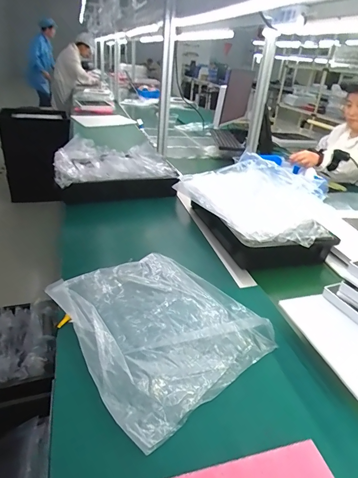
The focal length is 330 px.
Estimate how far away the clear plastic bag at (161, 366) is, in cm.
63.8
